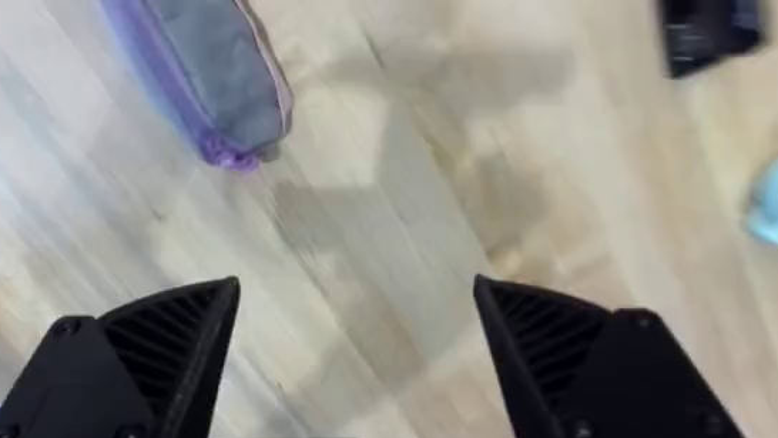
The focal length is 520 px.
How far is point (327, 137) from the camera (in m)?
0.396
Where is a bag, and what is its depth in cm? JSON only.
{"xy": [214, 72], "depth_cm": 30.1}
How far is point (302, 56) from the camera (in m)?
0.375
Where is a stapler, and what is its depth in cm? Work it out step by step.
Position in the image: (706, 29)
Opposite edges: (661, 39), (767, 39)
Apparent size = 767 - 661 = 106 px
Real size ~ 6.5 cm
Distance = focal length * real size / apparent size = 520 * 6.5 / 106 = 31.9 cm
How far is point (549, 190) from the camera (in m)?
0.412
